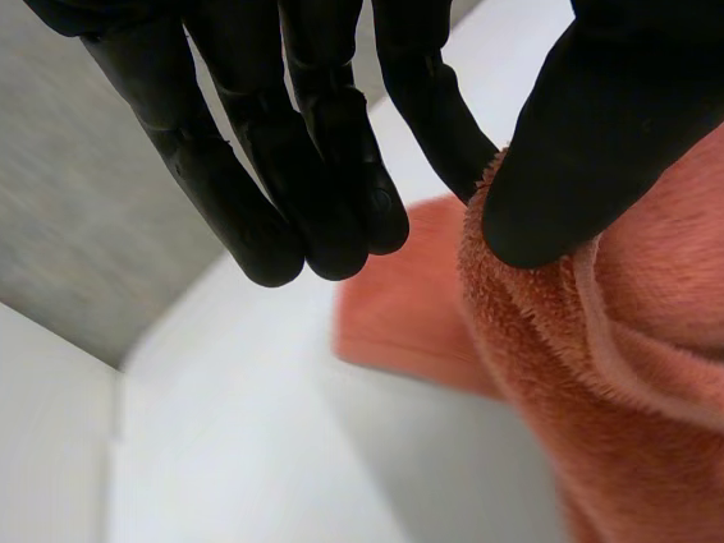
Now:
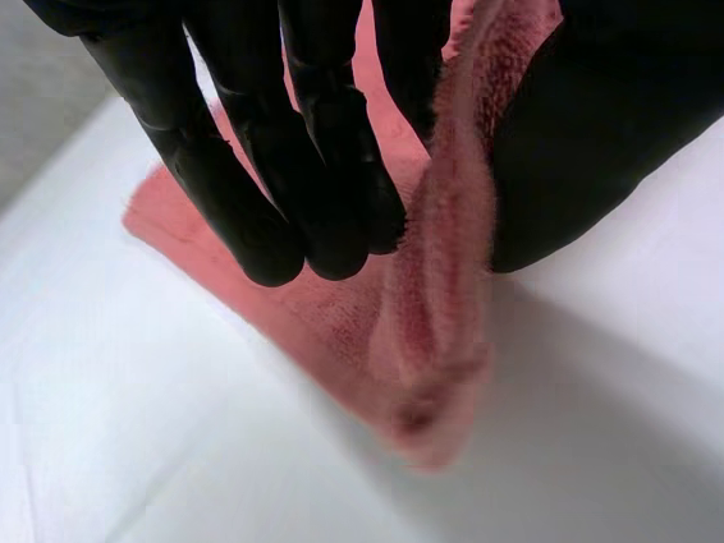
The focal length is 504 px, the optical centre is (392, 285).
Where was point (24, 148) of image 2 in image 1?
[199, 254]
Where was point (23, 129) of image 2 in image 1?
[201, 237]
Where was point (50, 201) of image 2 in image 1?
[219, 313]
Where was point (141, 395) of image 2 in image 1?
out of view
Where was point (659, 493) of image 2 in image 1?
out of view
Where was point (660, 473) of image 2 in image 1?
out of view
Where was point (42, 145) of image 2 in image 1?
[214, 251]
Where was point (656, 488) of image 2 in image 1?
out of view
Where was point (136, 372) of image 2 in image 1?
out of view
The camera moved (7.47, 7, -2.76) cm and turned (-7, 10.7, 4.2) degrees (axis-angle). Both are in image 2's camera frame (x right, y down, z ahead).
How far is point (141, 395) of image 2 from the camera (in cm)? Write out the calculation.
Same point in image 1: out of view, so can't triangulate
Depth by eye ~ 25.5 cm
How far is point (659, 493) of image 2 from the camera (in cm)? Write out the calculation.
Same point in image 1: out of view, so can't triangulate
Depth by eye ~ 12.8 cm
